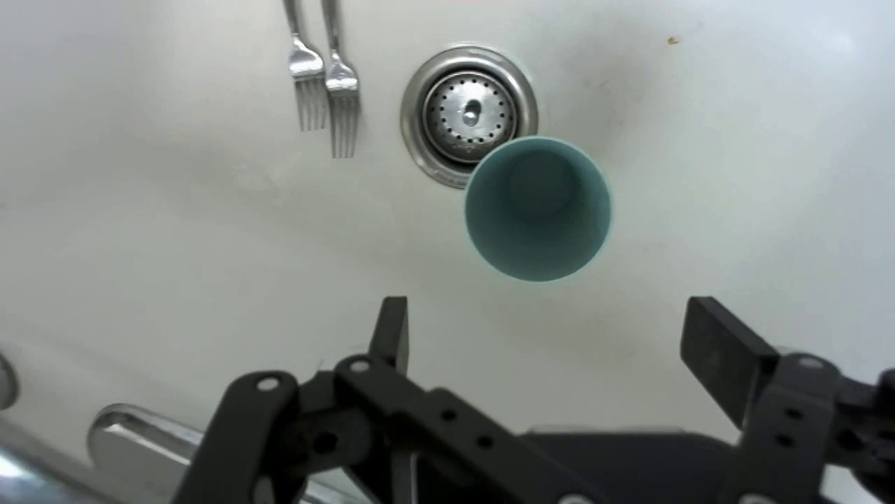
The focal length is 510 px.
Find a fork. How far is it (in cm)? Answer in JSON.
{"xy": [305, 61], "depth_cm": 42.6}
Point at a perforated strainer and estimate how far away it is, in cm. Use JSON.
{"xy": [470, 106], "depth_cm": 43.6}
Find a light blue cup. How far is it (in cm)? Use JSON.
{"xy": [539, 205], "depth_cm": 44.6}
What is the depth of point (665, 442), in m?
0.094
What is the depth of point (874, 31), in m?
0.355
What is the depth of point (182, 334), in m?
0.376
